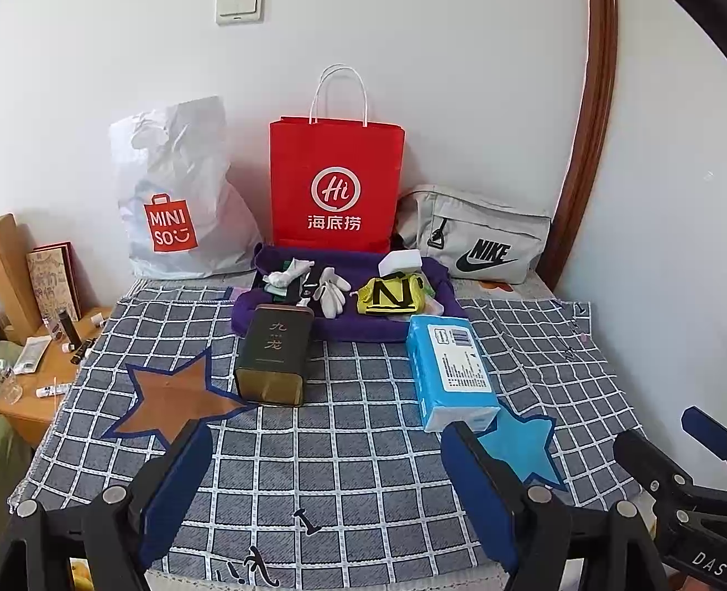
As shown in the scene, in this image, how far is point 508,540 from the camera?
0.059m

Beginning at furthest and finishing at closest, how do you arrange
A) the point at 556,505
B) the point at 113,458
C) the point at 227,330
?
the point at 227,330 → the point at 113,458 → the point at 556,505

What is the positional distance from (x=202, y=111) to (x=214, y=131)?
41 millimetres

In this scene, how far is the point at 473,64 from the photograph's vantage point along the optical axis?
57.3 cm

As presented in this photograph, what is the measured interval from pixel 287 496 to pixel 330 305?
0.962 feet

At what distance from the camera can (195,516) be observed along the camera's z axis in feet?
0.824

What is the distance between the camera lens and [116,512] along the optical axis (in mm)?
52

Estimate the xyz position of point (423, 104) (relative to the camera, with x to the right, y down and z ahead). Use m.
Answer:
(0.132, -0.396, 0.617)

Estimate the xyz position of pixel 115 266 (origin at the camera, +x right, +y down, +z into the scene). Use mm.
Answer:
(-615, -93, 690)

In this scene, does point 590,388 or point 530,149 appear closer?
point 590,388

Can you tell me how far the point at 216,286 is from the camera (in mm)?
556

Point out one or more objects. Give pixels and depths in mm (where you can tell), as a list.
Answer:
- wooden nightstand [30,407]
- brown star [167,398]: 357 mm
- purple tray [333,331]: 477 mm
- grey Nike bag [482,238]: 645 mm
- blue tissue pack [451,371]: 391 mm
- yellow pouch [388,296]: 552 mm

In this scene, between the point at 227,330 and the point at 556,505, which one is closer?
the point at 556,505

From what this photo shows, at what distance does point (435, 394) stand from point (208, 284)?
423mm

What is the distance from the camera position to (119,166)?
42.5 centimetres

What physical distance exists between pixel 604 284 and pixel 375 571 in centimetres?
77.6

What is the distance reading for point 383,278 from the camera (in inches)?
22.23

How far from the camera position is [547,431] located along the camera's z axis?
1.271ft
